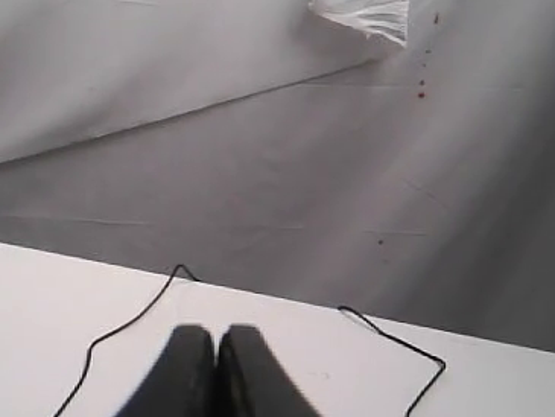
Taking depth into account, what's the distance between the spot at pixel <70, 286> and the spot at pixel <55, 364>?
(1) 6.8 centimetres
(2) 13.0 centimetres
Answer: (2)
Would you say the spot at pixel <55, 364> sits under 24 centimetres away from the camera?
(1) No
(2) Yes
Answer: (1)
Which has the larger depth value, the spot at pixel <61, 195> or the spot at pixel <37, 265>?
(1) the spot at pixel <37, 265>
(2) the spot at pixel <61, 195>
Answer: (2)
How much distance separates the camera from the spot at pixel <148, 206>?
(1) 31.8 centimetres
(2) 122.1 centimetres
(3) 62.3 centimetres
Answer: (2)
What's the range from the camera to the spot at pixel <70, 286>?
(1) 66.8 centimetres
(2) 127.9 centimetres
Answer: (1)
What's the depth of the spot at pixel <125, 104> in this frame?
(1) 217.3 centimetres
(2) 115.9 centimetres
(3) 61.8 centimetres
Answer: (2)
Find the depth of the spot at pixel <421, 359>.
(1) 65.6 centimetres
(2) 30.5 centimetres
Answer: (1)
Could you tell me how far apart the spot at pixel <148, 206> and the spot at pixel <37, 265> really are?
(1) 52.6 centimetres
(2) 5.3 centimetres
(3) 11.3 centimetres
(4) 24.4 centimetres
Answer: (1)
